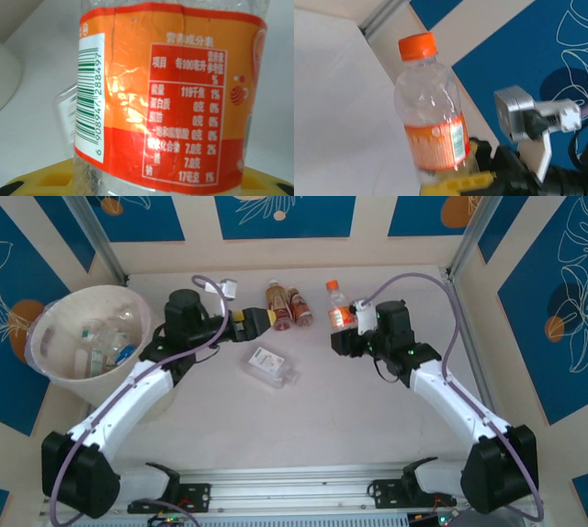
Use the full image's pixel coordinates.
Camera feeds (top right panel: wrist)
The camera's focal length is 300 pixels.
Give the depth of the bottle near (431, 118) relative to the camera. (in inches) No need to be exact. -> Its depth is about 10 in.
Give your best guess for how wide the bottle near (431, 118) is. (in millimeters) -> That'd be about 52 mm.
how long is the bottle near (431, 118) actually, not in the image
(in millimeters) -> Roughly 120 mm at its longest.
